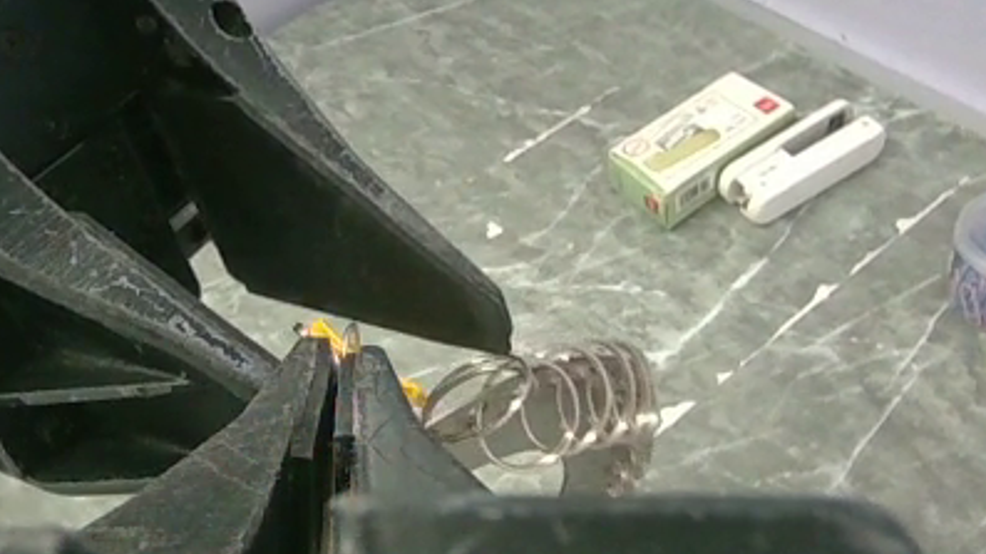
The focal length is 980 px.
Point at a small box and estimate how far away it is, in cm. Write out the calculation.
Pixel: (669, 162)
Endpoints: (630, 196), (772, 93)
Apparent size = √((772 - 630)² + (196 - 93)²) = 175 px
Real size ≈ 11.7 cm
Depth = focal length · real size / apparent size = 980 · 11.7 / 175 = 65.5 cm
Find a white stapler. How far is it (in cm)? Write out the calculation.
Pixel: (813, 155)
Endpoints: (732, 203), (870, 120)
Apparent size = √((870 - 732)² + (203 - 120)²) = 161 px
Real size ≈ 10.4 cm
Depth = focal length · real size / apparent size = 980 · 10.4 / 161 = 63.3 cm
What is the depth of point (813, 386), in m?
0.536
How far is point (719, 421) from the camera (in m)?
0.535
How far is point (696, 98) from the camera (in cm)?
64.9
